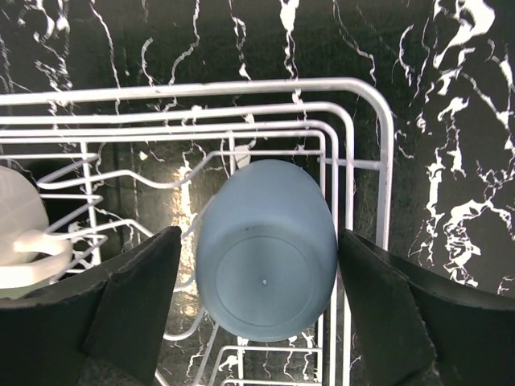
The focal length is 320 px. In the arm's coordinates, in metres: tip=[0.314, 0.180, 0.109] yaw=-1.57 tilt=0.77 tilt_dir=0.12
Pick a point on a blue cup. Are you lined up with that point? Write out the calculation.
Blue cup: at (267, 248)
Spot straight below the gripper: (256, 237)
Offset right in the picture ≈ 0.009 m
Offset up in the picture ≈ 0.004 m
Picture right, in the arm's axes = (cos(yaw), sin(yaw)) = (cos(-1.57), sin(-1.57)) = (0.001, -1.000)
Picture up, in the arm's axes = (-sin(yaw), cos(yaw)) = (1.000, 0.001)
Move = offset right × picture right + offset up × picture up = 0.009 × (0.001, -1.000) + 0.004 × (1.000, 0.001) = (0.004, -0.009) m
New position = tip + move = (0.314, 0.180) + (0.004, -0.009) = (0.318, 0.171) m
Length of the move = √(0.004² + (-0.009)²) = 0.010 m
Lined up (within 0.02 m)? 0.010 < 0.02, so yes
